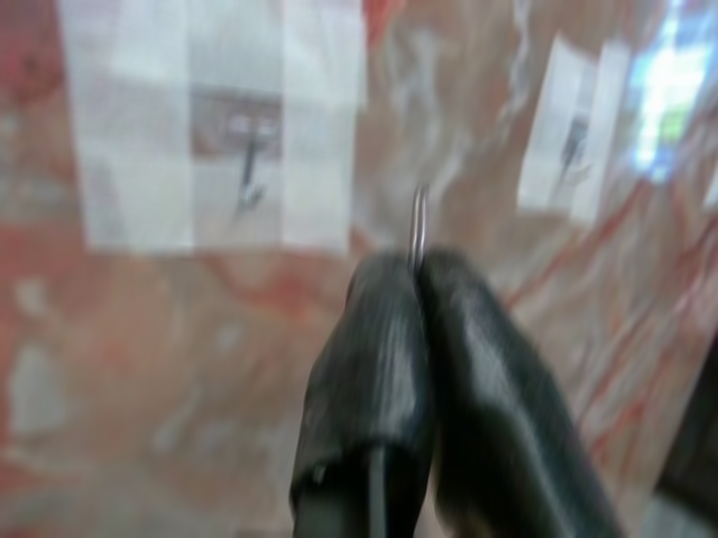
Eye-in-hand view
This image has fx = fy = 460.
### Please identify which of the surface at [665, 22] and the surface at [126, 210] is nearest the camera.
surface at [126, 210]

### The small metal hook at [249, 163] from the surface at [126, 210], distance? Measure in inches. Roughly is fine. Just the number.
2

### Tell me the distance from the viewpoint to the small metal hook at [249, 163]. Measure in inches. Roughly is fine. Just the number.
7

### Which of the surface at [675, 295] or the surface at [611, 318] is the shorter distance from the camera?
surface at [611, 318]

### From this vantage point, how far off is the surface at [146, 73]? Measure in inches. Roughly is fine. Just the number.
6

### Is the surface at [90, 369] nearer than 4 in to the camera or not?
nope

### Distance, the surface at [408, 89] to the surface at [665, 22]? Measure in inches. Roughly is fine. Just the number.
10

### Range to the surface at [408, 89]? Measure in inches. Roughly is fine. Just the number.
8

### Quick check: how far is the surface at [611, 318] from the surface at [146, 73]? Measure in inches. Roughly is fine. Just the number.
17

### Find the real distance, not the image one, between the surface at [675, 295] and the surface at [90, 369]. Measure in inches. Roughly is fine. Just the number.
23

